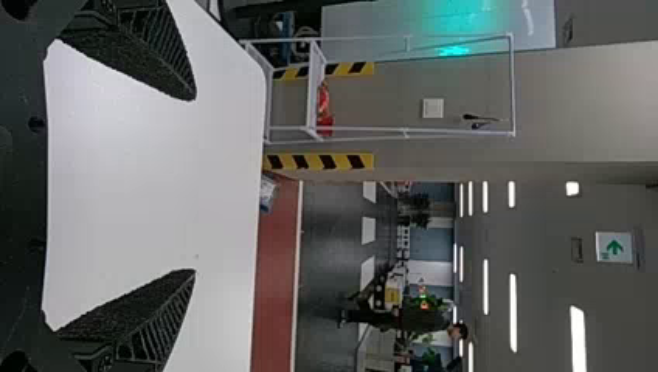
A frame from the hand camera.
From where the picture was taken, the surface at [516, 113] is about 195.9cm away.
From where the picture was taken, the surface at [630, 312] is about 260.1cm away.
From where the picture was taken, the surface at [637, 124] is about 177.1cm away.
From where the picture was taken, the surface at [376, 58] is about 224.0cm away.
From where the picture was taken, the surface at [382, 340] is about 870.5cm away.
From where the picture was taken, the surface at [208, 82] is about 47.3cm away.
